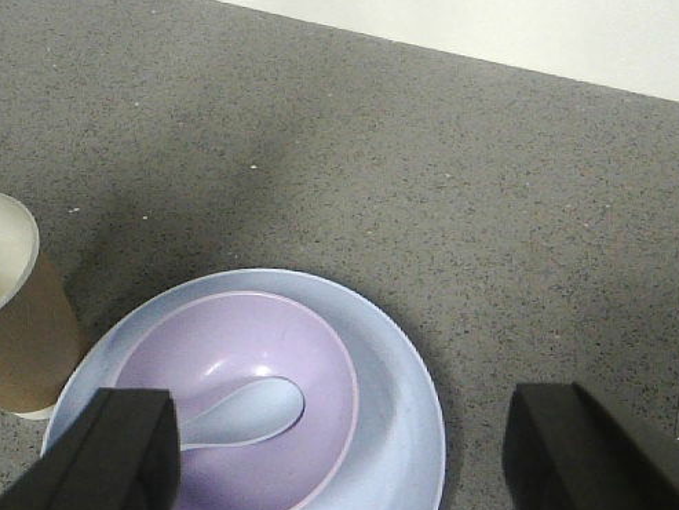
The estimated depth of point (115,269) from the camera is 0.49 metres.
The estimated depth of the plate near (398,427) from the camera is 0.40 metres.
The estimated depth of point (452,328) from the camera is 0.45 metres.
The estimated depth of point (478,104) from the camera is 0.57 metres.
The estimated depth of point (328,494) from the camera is 0.38 metres.
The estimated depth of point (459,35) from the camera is 0.60 metres.
